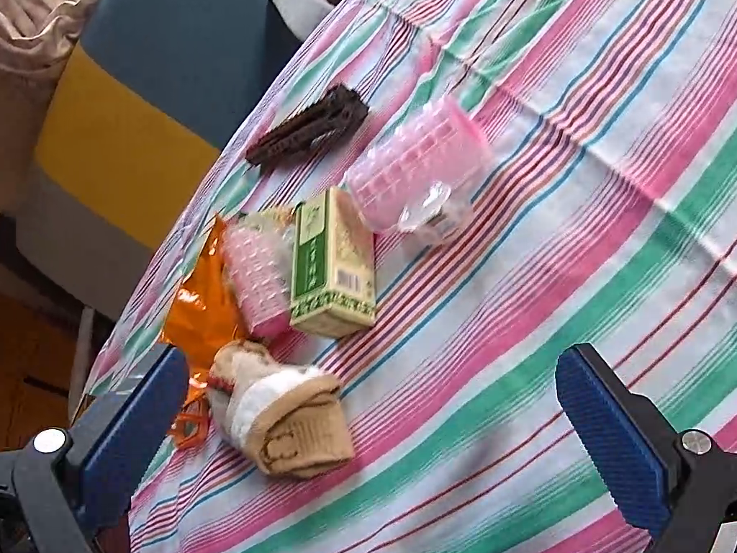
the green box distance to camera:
19.8 centimeters
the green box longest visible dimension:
7.6 centimeters
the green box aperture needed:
4.0 centimeters
